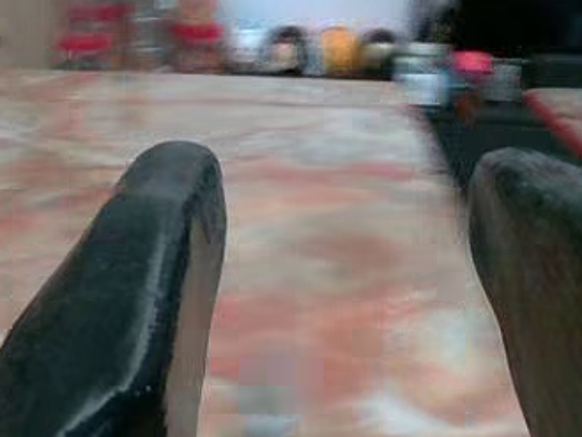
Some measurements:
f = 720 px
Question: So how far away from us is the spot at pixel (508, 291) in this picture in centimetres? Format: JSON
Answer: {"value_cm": 8.9}

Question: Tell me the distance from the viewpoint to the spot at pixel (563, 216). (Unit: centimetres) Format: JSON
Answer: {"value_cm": 7.5}

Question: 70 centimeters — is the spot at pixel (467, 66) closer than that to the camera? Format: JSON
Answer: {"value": false}

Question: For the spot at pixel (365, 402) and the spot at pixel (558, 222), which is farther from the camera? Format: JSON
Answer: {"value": "spot at pixel (365, 402)"}

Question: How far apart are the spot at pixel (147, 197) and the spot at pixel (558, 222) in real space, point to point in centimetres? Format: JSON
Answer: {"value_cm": 4.2}

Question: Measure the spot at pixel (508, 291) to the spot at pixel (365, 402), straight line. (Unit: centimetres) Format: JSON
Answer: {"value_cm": 23.6}

